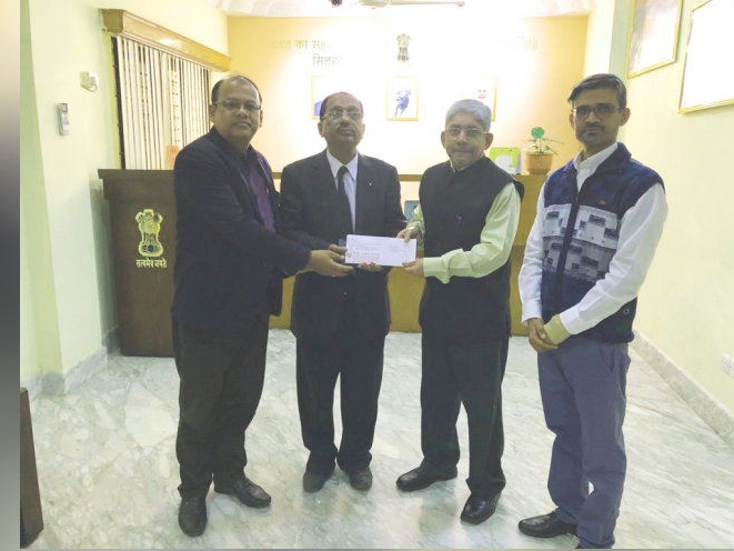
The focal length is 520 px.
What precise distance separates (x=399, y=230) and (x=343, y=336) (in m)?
0.39

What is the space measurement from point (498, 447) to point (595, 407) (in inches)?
17.7

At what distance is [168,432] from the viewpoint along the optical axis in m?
2.39

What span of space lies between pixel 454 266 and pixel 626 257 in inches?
17.5

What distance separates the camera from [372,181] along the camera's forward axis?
167 cm

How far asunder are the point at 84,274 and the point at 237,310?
180cm

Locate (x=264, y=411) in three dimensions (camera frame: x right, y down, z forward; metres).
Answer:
(-0.49, 0.66, 2.58)

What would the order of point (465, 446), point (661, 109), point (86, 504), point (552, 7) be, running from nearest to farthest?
point (86, 504), point (465, 446), point (661, 109), point (552, 7)

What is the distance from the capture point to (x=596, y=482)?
1.33m

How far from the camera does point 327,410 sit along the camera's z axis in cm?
179

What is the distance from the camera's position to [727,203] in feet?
7.16

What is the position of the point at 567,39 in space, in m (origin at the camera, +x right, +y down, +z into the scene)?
(1.87, -2.18, 4.75)

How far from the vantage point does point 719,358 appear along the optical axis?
2.29 meters

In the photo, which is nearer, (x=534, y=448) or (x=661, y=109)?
(x=534, y=448)

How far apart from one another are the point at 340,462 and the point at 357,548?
0.36 meters

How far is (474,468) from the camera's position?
5.44ft

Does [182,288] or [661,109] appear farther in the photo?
[661,109]

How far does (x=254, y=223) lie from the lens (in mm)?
1492

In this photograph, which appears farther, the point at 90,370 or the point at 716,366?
the point at 90,370

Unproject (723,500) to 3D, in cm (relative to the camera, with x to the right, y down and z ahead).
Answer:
(126, 80, 178)

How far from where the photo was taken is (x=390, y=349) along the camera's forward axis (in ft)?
11.3

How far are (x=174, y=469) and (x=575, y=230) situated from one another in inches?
67.4

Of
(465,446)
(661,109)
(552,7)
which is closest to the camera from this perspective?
(465,446)
